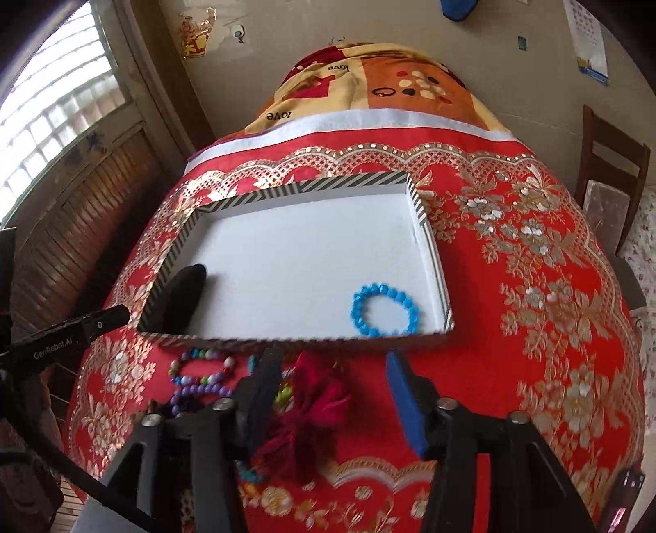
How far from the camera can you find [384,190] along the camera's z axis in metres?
0.318

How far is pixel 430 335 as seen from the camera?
0.176 metres

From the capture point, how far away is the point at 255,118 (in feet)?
2.177

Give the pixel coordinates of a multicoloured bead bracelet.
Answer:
(203, 367)

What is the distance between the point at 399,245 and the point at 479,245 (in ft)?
0.320

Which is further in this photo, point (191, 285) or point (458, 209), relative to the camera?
point (458, 209)

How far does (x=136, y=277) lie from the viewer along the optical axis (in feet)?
1.170

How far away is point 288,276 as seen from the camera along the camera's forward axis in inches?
10.85

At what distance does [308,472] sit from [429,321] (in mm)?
165

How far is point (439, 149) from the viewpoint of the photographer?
1.081 ft

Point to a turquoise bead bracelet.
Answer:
[386,310]

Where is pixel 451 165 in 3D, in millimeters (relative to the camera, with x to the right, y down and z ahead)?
(187, -194, 322)

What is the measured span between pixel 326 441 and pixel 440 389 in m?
0.100

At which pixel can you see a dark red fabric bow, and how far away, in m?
(316, 410), 0.165 m

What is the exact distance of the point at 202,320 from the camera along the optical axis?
266 mm

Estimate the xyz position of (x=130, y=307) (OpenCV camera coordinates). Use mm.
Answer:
(-325, 27, 317)

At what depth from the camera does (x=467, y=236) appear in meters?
0.263

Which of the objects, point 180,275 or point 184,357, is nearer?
point 184,357

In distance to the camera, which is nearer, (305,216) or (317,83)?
(305,216)

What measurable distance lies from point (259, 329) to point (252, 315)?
0.019m
